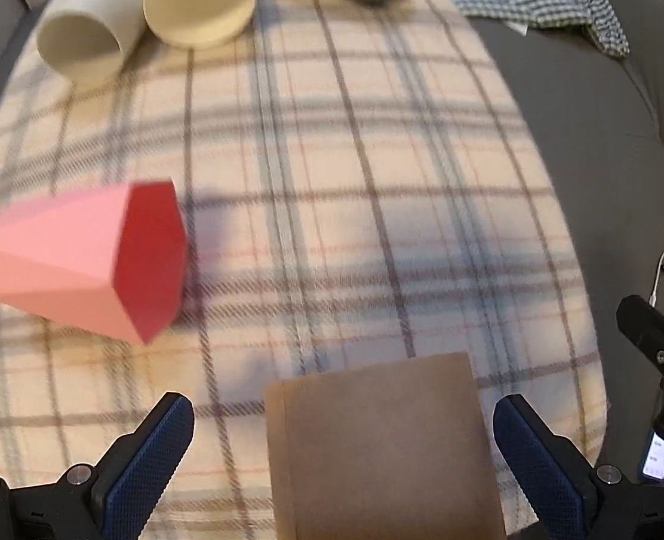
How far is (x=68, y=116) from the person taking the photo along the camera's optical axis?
0.613ft

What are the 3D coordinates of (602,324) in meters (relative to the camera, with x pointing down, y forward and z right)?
(0.067, 0.386, 0.357)

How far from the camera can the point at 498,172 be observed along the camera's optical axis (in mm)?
194

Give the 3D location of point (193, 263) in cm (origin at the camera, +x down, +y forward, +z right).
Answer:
(-0.4, 16.8, -6.6)

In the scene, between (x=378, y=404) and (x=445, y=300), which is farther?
(x=445, y=300)

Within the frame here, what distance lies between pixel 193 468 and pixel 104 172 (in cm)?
16.5

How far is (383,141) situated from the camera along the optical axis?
0.634ft

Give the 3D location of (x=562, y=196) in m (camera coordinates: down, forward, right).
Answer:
(-0.108, 0.435, 0.320)

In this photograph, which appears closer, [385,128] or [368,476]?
[368,476]

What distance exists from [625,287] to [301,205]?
491 mm

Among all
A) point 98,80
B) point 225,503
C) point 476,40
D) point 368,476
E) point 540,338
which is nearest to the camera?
point 368,476

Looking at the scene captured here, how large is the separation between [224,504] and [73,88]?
0.28 m

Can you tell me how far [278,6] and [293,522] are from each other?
30.3 cm

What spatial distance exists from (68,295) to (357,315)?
0.402 feet

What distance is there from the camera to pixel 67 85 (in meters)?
0.19

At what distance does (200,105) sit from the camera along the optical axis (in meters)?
0.19

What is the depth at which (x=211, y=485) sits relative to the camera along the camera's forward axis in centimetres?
14.0

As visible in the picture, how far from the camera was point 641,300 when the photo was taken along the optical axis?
0.12 meters

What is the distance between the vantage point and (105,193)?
0.11m

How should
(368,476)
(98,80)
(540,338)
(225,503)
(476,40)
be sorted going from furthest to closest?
1. (476,40)
2. (98,80)
3. (540,338)
4. (225,503)
5. (368,476)

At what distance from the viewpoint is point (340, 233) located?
17.7 centimetres

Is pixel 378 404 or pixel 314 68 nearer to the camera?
pixel 378 404

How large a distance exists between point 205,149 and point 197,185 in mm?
23
